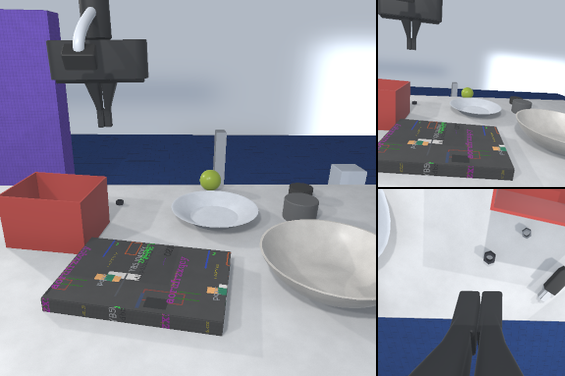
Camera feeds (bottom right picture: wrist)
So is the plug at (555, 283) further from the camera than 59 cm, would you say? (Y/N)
N.
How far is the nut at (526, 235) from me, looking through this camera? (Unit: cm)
Maybe 25 cm.
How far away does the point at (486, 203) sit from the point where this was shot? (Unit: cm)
Around 24 cm.
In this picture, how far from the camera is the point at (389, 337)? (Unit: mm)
The depth is 1751 mm.
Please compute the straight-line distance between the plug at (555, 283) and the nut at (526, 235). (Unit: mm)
It comes to 67 mm.
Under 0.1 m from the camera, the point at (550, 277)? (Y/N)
N.
